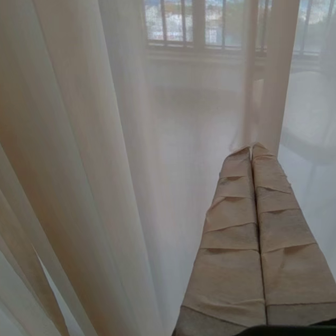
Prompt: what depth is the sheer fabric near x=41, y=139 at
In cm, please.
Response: Close to 42.6cm.

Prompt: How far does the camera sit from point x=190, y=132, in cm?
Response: Roughly 40.4cm from the viewpoint.

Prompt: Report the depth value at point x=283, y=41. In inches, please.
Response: Its depth is about 12.4in.

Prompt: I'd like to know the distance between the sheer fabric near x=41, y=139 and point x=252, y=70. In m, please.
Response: ~0.256m

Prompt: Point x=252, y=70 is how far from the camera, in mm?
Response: Its depth is about 338mm.

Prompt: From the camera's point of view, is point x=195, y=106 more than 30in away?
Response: no

